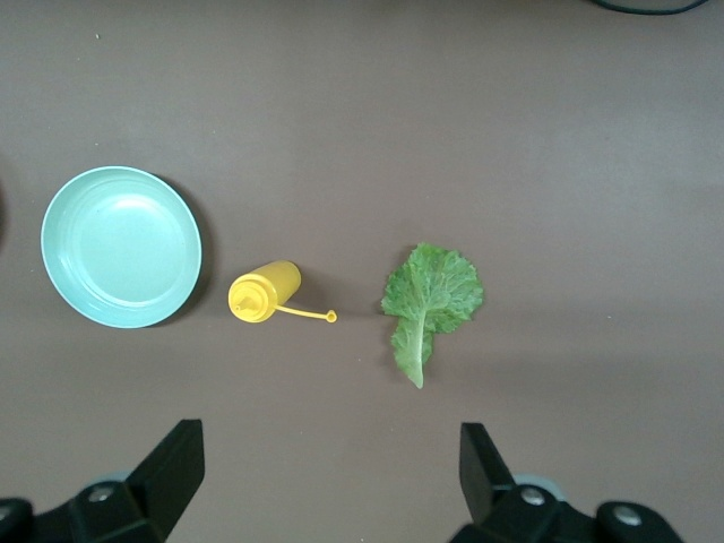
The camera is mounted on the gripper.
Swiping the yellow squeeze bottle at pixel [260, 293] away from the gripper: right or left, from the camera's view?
left

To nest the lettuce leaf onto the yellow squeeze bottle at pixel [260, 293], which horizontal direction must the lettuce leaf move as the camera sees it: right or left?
left

